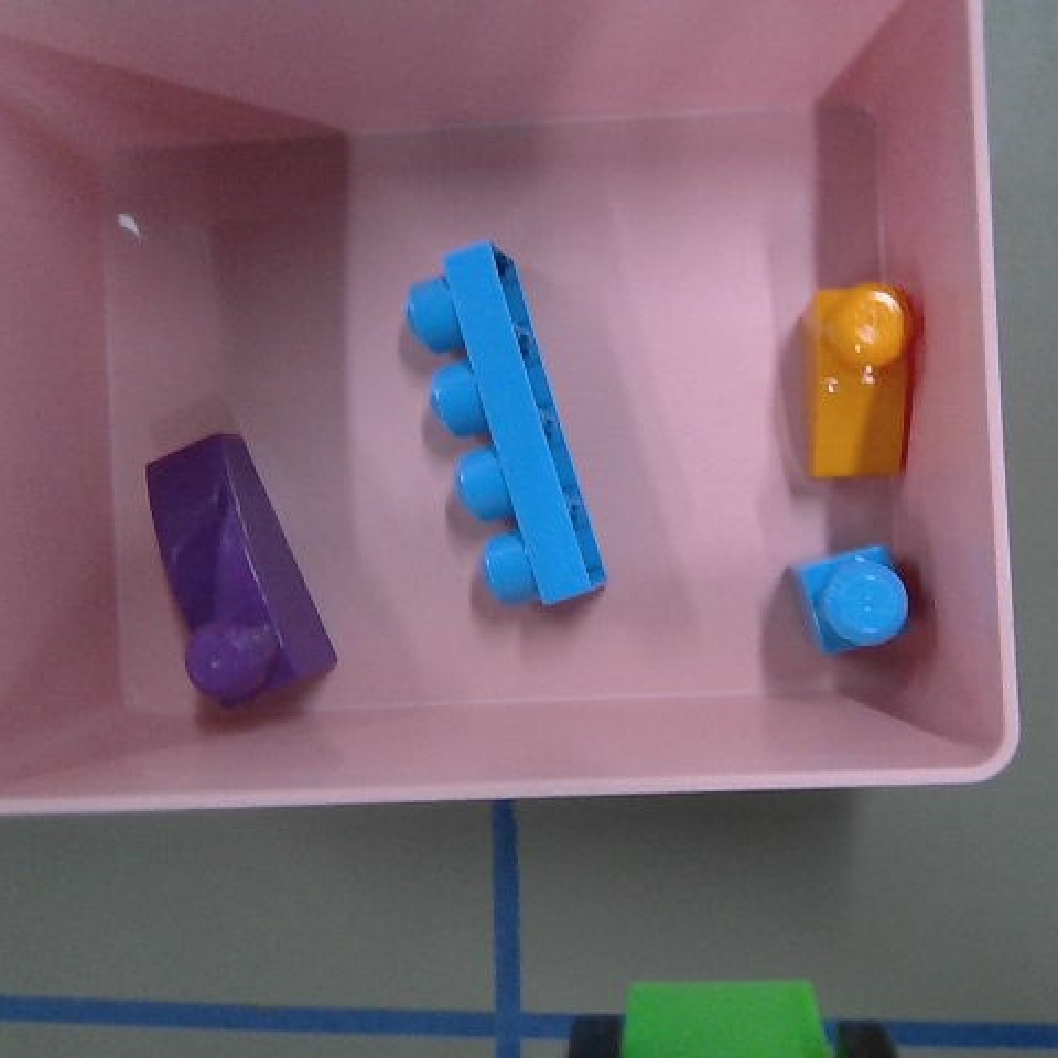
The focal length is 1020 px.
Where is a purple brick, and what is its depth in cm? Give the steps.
Pixel: (234, 563)
Opposite edges: (171, 451), (274, 693)
Size in pixels = √((274 - 171)² + (693 - 451)²) = 263 px
Physical size ≈ 9.7 cm
Depth = focal length · physical size / size in pixels = 1020 · 9.7 / 263 = 37.6 cm
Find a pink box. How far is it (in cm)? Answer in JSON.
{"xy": [468, 776], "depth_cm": 29.7}
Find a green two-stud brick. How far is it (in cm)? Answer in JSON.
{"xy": [719, 1019], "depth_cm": 15.8}
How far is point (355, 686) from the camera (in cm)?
39.4
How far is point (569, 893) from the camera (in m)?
0.390
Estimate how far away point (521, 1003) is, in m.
0.390
